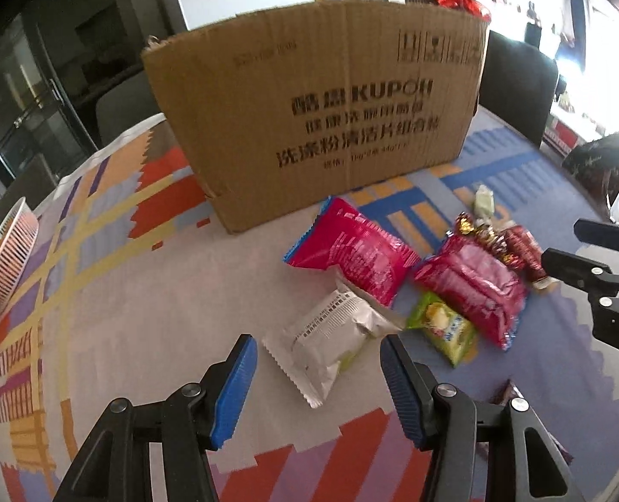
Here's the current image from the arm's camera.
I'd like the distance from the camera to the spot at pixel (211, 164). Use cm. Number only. 14.4
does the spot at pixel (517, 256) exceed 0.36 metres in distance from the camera no
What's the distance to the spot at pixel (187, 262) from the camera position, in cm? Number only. 19.6
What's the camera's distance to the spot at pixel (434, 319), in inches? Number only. 5.1
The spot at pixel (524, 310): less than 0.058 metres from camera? no
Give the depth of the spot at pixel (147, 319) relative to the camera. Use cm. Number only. 17.2
